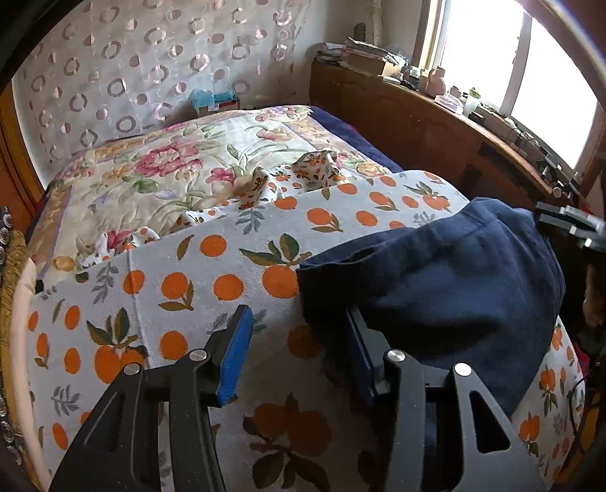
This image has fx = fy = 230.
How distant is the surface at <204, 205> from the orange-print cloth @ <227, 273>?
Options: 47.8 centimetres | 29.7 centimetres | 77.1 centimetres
47.8 centimetres
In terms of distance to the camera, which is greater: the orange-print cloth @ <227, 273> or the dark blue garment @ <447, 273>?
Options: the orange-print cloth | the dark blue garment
the orange-print cloth
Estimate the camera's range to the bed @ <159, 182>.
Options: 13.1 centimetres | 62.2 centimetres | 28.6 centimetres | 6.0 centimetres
62.2 centimetres
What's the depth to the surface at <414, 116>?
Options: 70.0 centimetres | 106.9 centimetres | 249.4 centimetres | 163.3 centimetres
106.9 centimetres
